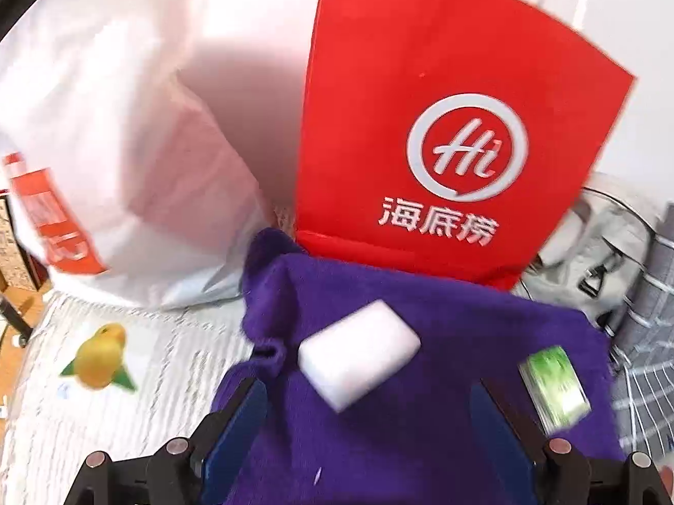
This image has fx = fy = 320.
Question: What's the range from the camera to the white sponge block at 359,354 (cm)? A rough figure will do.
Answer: The white sponge block at 359,354 sits about 22 centimeters away.

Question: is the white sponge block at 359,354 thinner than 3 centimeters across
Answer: nope

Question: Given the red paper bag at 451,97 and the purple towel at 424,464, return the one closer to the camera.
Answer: That's the red paper bag.

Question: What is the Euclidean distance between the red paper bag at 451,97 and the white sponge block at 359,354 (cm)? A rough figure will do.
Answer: It comes to 18 centimeters.

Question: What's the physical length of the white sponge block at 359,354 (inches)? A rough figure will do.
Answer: Estimated 3 inches.

